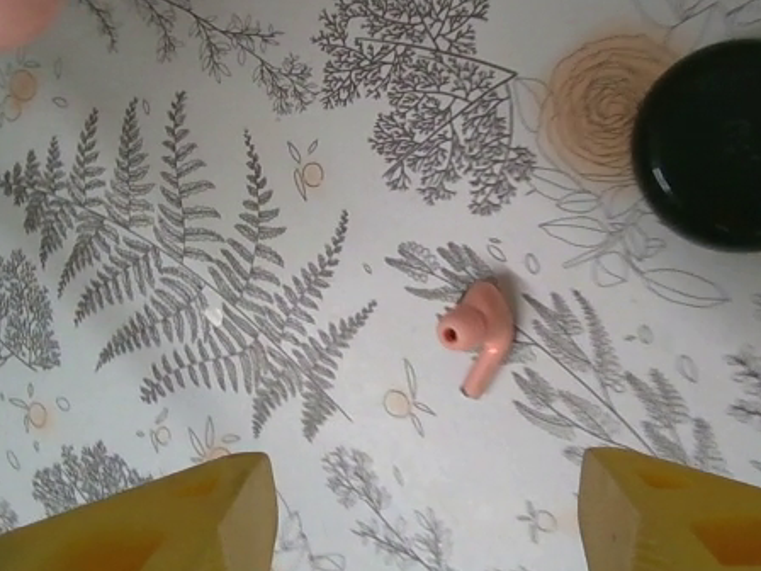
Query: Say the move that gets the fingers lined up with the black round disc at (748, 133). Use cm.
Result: 7.2 cm to the right and 2.9 cm up
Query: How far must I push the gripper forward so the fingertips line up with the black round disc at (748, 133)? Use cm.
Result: 7.1 cm
